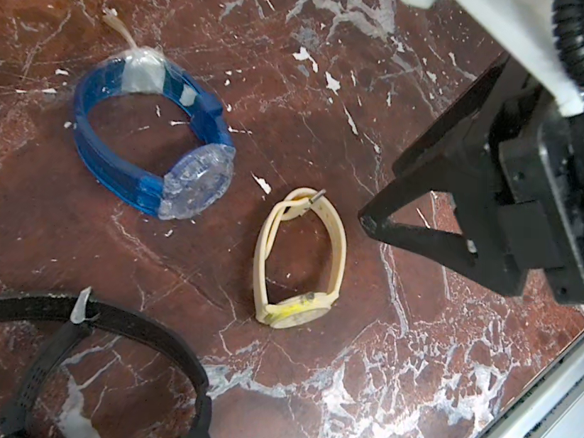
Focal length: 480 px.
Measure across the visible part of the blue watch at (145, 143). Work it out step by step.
Actual size ≈ 6.8 cm
Edge pixels: (109, 188), (196, 83)
Size in pixels = √((196 − 109)² + (188 − 83)²) = 136 px
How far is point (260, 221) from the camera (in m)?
0.259
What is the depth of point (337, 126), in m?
0.295
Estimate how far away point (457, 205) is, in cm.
18.4
